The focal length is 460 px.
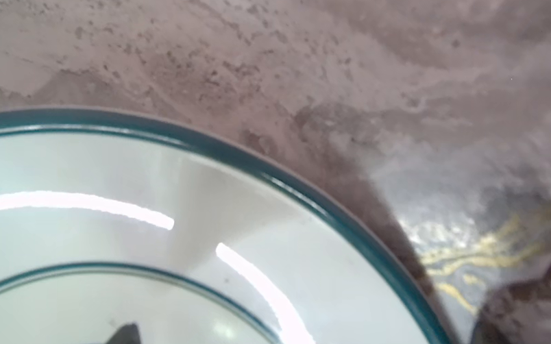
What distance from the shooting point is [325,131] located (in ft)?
0.316

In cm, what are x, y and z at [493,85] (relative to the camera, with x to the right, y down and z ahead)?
(3.7, -1.4, 7.4)

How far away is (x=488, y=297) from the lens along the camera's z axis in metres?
0.094

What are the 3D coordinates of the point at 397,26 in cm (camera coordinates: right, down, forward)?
(2.2, -2.4, 7.8)

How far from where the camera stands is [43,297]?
11.3 cm

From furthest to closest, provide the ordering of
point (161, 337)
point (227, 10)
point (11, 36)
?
point (11, 36)
point (161, 337)
point (227, 10)

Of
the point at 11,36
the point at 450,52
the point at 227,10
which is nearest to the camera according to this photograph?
the point at 450,52

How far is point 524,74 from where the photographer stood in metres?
0.071

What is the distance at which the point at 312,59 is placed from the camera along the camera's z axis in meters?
0.090

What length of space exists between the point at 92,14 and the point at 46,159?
4.0cm

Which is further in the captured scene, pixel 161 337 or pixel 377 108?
pixel 161 337

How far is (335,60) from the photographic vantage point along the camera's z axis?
87 mm

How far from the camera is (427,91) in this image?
3.18 inches

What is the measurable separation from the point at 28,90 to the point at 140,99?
0.169 feet

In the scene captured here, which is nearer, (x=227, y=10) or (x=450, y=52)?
(x=450, y=52)

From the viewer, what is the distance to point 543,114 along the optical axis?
0.237 feet

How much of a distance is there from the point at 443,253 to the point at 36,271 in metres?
0.088

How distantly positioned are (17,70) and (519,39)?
14.4cm

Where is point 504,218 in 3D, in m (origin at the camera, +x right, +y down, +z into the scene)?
(0.042, 0.007, 0.084)

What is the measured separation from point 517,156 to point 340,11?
0.039 m

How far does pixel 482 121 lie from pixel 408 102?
13 millimetres

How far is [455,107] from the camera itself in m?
0.079
